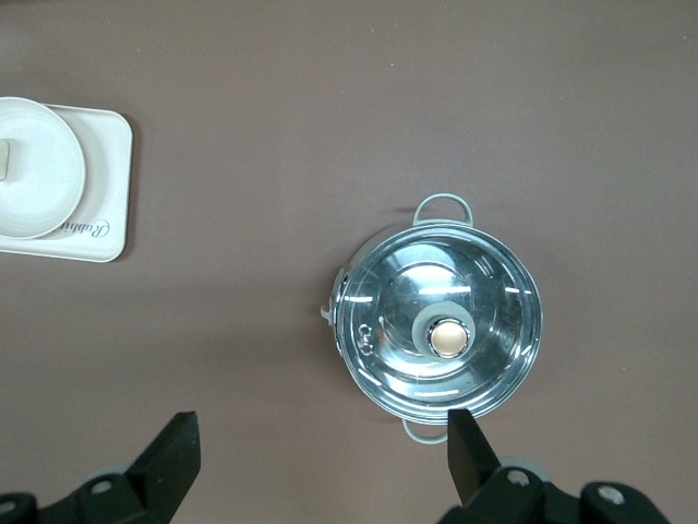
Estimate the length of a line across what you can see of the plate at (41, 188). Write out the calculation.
Real span ≈ 18.7 cm
Edges: (43, 105), (43, 235)
Apparent span = 235 − 105 = 130 px
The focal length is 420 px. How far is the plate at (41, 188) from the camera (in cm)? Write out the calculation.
Distance = focal length × real span ÷ apparent span = 420 × 18.7 ÷ 130 = 60.4 cm
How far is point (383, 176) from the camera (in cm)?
61.2
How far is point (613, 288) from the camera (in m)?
0.62
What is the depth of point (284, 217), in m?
0.62
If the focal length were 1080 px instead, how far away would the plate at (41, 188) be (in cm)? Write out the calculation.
Distance = focal length × real span ÷ apparent span = 1080 × 18.7 ÷ 130 = 155.4 cm
